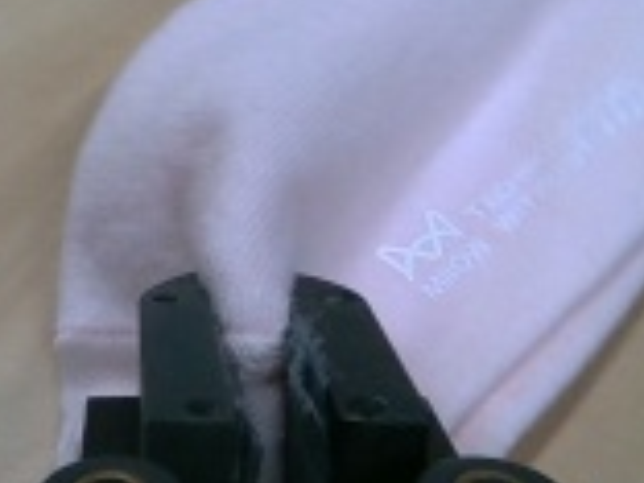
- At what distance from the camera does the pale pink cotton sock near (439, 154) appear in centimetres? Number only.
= 12.4
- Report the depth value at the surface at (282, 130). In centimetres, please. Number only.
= 10.8
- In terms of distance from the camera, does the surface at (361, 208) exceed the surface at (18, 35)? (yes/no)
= no
